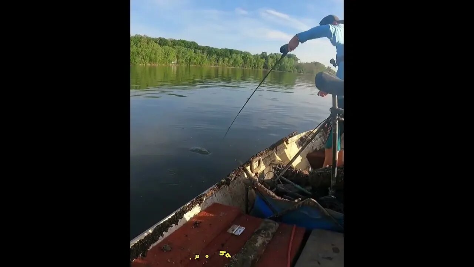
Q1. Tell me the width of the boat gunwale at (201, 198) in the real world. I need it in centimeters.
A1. My estimate is 6.3 cm.

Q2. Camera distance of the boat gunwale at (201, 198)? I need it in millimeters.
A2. Roughly 3633 mm from the viewpoint.

